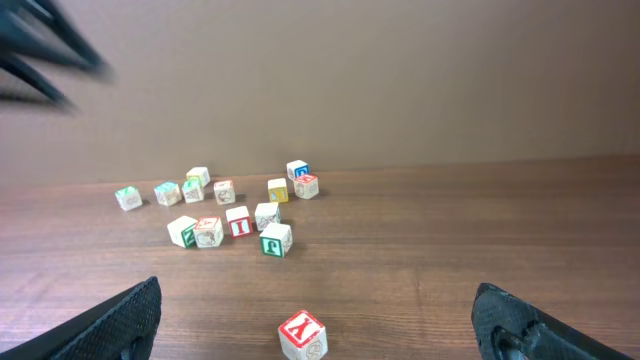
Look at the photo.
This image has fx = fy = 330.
- If a lamp at the camera lit two equally pale objects, which would get more light, the pale wooden cube located at 207,230 or the pale picture cube located at 303,330?
- The pale picture cube
- With only the camera's flash lighting them and equally reflective surfaces, which should I tell someone will look dimmer, the pale picture cube located at 303,330 or the pale wooden cube located at 207,230?
- The pale wooden cube
